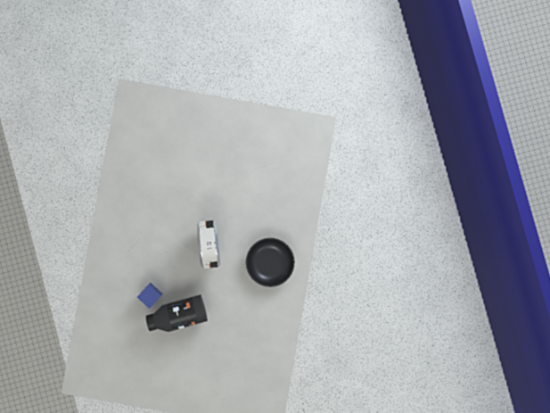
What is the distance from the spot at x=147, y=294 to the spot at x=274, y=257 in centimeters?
24.3

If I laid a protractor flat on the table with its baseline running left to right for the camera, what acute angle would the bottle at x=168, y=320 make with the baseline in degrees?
15

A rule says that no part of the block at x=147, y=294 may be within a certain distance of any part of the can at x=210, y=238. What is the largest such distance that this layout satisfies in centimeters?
9.2

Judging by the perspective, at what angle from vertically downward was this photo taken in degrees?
5

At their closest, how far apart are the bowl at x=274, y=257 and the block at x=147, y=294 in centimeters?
16.3

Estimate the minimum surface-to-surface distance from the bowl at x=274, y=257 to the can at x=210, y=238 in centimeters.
4.6

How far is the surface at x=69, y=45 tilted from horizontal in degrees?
0

